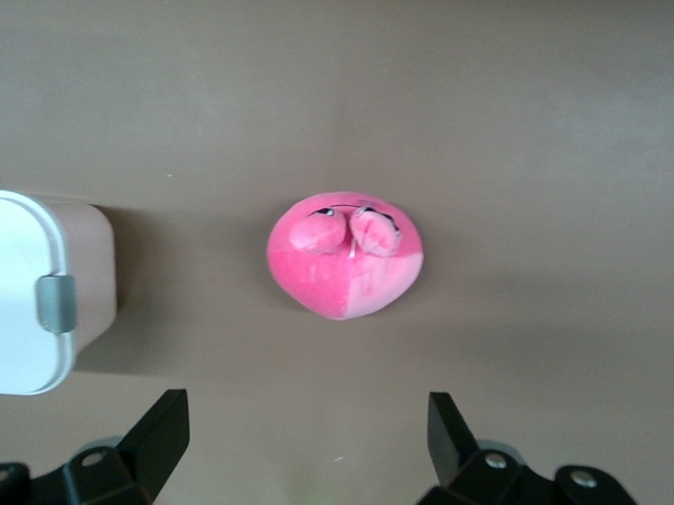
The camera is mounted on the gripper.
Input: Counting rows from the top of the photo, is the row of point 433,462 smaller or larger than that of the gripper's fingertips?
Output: Larger
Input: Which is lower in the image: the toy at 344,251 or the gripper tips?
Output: The gripper tips
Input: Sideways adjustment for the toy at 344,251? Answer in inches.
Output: 0.7 in right
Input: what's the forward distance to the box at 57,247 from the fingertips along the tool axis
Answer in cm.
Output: 28.4 cm
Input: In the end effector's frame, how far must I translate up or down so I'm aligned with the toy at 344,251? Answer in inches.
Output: 1.2 in up
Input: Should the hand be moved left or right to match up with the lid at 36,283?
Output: Left
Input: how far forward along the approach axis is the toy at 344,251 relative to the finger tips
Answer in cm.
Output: 27.3 cm
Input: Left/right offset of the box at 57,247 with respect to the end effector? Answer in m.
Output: 0.293 m left
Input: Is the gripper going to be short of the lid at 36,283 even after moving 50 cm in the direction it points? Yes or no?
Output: No
